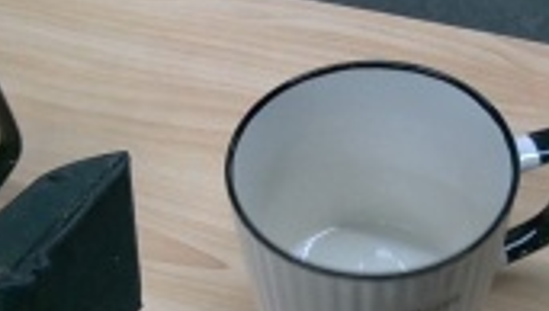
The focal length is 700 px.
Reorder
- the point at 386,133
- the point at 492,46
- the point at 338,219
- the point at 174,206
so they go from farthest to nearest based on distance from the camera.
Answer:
the point at 492,46, the point at 174,206, the point at 338,219, the point at 386,133

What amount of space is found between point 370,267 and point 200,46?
17.6 cm

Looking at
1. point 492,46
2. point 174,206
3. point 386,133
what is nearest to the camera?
point 386,133

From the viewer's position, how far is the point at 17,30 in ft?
1.402

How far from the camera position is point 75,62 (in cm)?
40.3

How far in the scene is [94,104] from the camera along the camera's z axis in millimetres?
379

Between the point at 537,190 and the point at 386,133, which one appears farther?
the point at 537,190

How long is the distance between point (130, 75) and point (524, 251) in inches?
9.14

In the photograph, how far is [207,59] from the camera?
15.54 inches

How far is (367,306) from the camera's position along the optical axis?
0.192 metres

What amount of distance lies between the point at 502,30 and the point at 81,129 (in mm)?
1119

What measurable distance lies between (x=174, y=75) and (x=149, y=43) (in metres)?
0.034

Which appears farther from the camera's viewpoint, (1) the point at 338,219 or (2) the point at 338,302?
(1) the point at 338,219

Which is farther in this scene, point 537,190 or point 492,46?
point 492,46

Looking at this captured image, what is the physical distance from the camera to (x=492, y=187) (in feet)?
0.746

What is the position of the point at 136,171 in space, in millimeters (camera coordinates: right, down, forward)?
(-65, 8, 345)

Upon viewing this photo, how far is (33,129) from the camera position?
0.370 m

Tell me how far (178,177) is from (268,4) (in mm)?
139

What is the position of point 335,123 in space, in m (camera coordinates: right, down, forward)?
(0.023, -0.012, 0.253)

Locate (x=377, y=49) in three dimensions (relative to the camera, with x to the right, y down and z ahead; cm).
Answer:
(5.9, -6.0, 38.8)

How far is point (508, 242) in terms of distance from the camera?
269mm

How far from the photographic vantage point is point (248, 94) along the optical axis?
1.225 feet

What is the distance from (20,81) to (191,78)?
0.094 meters
